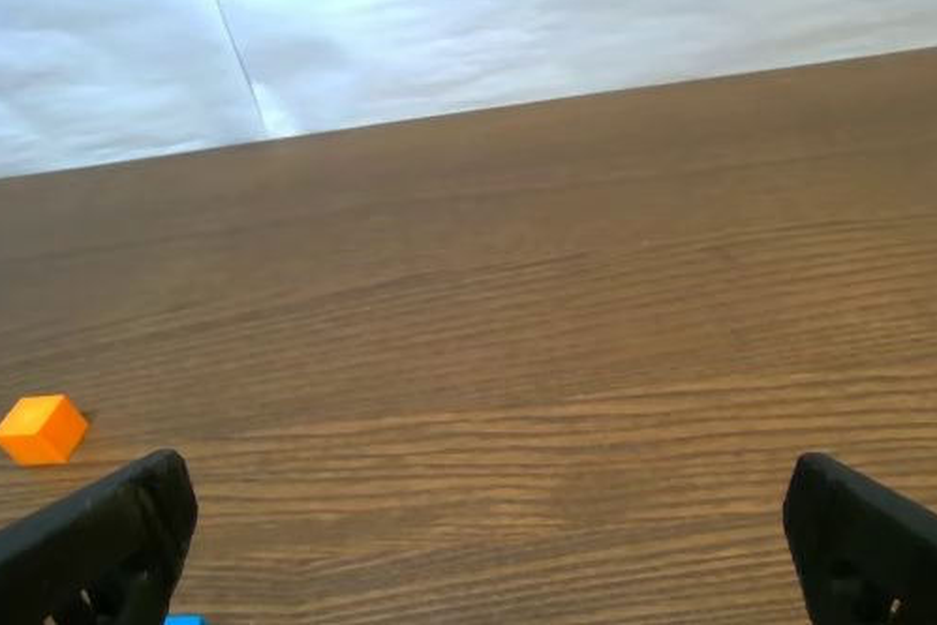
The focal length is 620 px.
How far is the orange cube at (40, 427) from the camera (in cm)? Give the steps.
True size: about 4.0 cm
Edges: (16, 403), (68, 455)
Apparent size = sqrt((68 - 16)^2 + (455 - 403)^2) = 74 px
Depth = focal length * true size / apparent size = 620 * 4.0 / 74 = 33.5 cm
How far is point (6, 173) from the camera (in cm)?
65.5
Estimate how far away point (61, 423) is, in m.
0.327
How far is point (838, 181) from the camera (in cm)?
43.9
